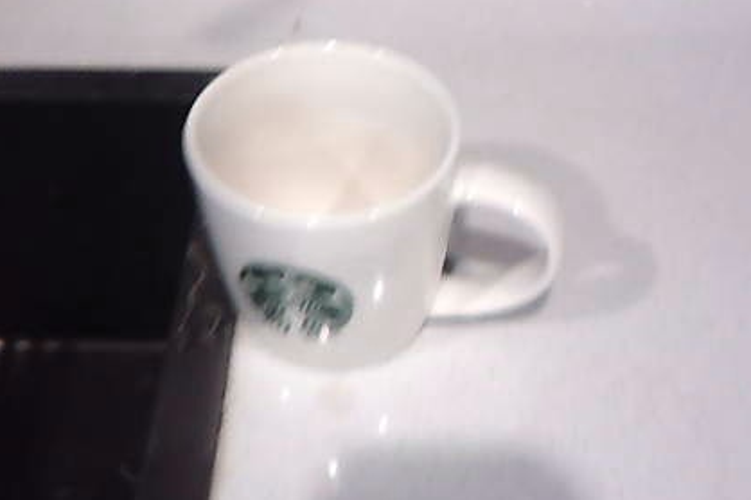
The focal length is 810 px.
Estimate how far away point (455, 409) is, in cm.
29.4
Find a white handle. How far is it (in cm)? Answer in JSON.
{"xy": [469, 295], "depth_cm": 30.0}
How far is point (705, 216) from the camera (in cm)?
34.9
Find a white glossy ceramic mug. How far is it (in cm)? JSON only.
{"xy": [322, 144], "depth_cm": 31.3}
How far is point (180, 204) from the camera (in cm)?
44.7
